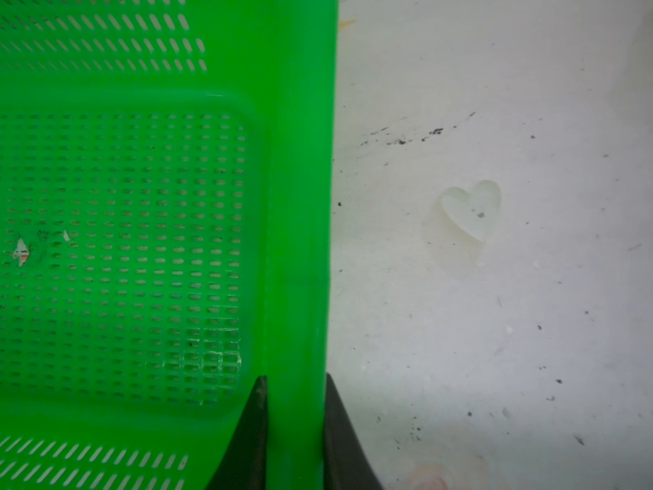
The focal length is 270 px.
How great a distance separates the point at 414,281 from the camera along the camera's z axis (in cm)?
17.0

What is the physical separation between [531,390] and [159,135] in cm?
25.6

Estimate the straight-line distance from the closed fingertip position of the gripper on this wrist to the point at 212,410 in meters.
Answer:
0.092

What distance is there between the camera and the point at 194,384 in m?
0.156

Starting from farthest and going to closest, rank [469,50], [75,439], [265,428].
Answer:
[469,50], [75,439], [265,428]

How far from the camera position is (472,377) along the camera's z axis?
17.1 cm

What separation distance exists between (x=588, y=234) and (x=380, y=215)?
11.5 centimetres

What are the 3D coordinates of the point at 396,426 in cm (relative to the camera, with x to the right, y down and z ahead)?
(3.9, 9.8, 16.9)

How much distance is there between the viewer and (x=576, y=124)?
17.5 centimetres

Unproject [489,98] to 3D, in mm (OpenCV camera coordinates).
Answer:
(95, -82, 173)

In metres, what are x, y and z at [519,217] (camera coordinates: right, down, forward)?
(0.110, -0.015, 0.173)

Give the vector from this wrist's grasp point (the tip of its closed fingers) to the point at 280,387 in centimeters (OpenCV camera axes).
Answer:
(0.1, -1.6, -2.8)

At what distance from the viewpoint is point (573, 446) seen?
0.564 feet

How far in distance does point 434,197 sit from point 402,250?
0.115ft

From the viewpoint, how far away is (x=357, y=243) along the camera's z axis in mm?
169

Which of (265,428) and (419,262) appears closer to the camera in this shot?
(265,428)

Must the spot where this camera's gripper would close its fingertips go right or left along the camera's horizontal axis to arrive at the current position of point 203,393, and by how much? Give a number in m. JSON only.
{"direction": "left", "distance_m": 0.060}

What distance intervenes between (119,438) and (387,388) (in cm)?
15.0

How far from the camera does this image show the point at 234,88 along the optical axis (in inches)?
5.98

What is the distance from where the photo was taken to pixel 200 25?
0.117 metres

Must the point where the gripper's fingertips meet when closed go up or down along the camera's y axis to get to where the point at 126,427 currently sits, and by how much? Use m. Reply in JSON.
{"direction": "down", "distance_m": 0.048}

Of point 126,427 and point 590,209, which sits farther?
point 590,209

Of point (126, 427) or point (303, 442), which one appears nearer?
point (303, 442)

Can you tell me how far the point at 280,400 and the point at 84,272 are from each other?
0.162m

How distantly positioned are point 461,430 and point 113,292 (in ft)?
0.712

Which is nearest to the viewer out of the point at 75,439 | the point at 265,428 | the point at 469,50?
the point at 265,428

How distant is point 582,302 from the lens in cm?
17.3
